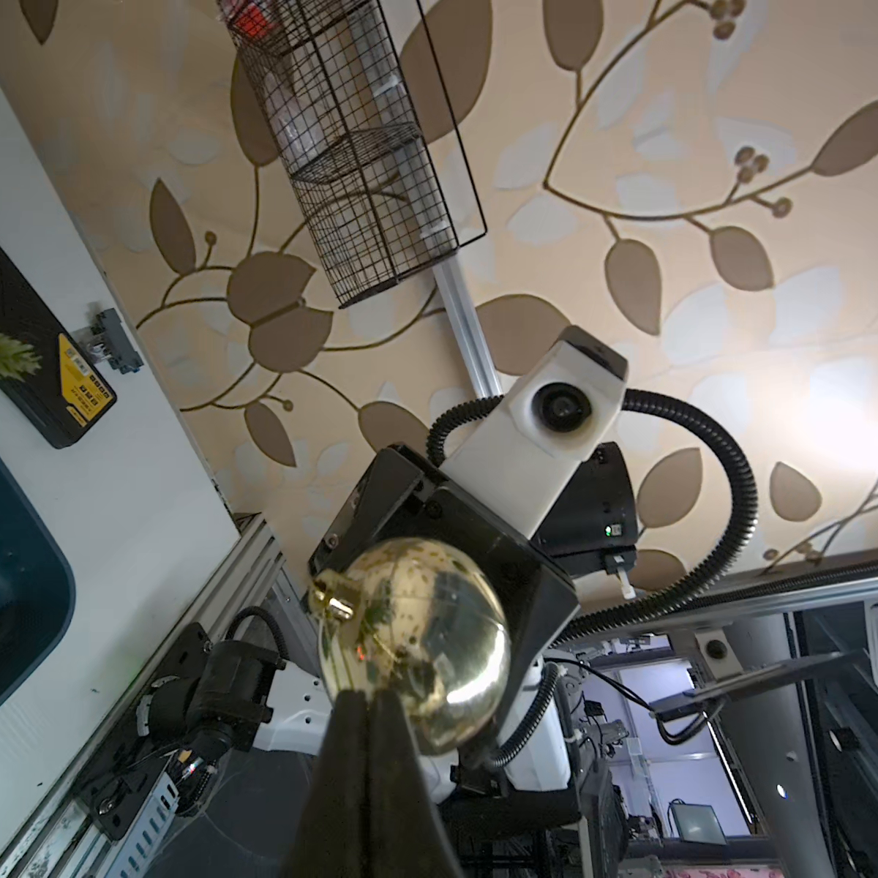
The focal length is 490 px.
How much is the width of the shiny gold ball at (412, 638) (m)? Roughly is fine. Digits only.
0.05
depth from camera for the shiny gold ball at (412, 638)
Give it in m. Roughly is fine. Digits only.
0.13
